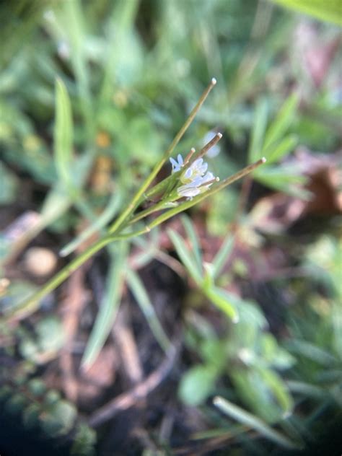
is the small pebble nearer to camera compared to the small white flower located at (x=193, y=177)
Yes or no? No.
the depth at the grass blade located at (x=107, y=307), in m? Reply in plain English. The grass blade located at (x=107, y=307) has a depth from the camera of 0.147 m.
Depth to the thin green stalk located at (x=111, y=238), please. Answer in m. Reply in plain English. From the lens, the thin green stalk located at (x=111, y=238) is about 0.116 m away.
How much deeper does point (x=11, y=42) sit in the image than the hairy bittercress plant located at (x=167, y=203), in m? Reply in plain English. With the hairy bittercress plant located at (x=167, y=203) set to zero depth, point (x=11, y=42) sits at 0.051 m.
